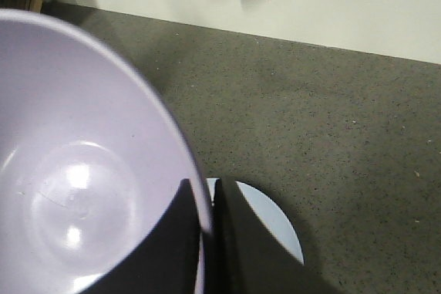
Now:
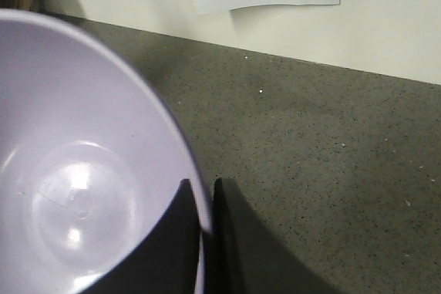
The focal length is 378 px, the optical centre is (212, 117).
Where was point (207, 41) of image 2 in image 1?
[218, 27]
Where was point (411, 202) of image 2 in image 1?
[420, 173]
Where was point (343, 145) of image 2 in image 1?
[354, 122]
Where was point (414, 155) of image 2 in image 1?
[423, 130]
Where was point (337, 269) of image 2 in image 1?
[350, 235]
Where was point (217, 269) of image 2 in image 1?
on the gripper
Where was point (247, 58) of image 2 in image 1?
[258, 43]
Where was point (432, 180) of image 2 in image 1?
[440, 152]
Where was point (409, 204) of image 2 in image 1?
[418, 174]
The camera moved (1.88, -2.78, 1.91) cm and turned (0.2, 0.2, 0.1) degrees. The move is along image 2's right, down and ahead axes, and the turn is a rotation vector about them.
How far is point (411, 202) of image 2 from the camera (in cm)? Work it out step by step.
Same point in image 1: (420, 173)
Lens distortion: small
Corrected for the turn = (420, 173) rotated by (-0.2, -0.2, -0.1) degrees = (418, 174)
Shift in y = 174 - 202 = -28 px
Pixels from centre = 174 - 117 = 57 px
Depth = (focal length * move down - pixels from centre * move ahead) / shift = (378 * (-2.78) - 57 * 1.91) / (-28) = (-1050.84 - 108.87) / (-28) = -1159.71 / (-28) = 41.4 cm
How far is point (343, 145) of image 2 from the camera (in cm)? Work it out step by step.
Same point in image 1: (354, 122)
Lens distortion: small
Corrected for the turn = (354, 122) rotated by (-0.2, -0.2, -0.1) degrees = (353, 123)
Shift in y = 123 - 145 = -22 px
Pixels from centre = 123 - 117 = 6 px
Depth = (focal length * move down - pixels from centre * move ahead) / shift = (378 * (-2.78) - 6 * 1.91) / (-22) = (-1050.84 - 11.46) / (-22) = -1062.3 / (-22) = 48.3 cm
